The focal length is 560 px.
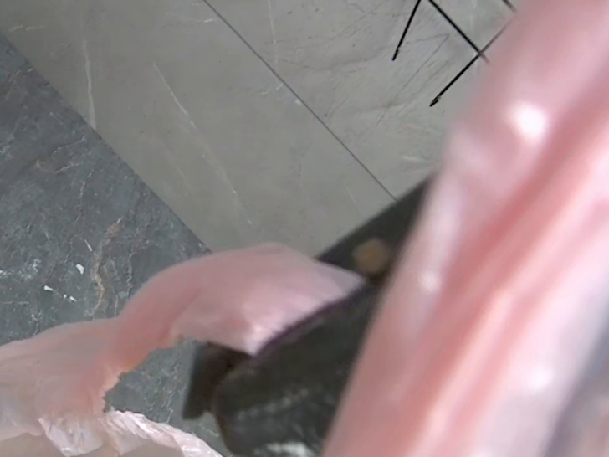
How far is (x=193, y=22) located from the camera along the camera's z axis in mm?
659

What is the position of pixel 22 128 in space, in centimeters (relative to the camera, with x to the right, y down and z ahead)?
(-30.4, -10.3, 56.5)

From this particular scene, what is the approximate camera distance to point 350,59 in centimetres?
63.9

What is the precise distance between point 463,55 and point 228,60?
24.2 centimetres

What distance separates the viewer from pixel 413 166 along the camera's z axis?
663mm

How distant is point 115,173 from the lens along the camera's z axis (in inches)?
25.02

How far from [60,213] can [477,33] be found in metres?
0.432

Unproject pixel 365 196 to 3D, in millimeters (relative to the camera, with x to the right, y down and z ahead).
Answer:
(62, -31, 686)

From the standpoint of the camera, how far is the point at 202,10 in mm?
652

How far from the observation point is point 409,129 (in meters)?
0.650

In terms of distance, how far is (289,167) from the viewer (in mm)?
695

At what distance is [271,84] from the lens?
66.4cm

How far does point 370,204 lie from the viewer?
688 millimetres

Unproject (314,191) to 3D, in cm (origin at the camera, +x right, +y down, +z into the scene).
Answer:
(0.5, -3.9, 69.7)
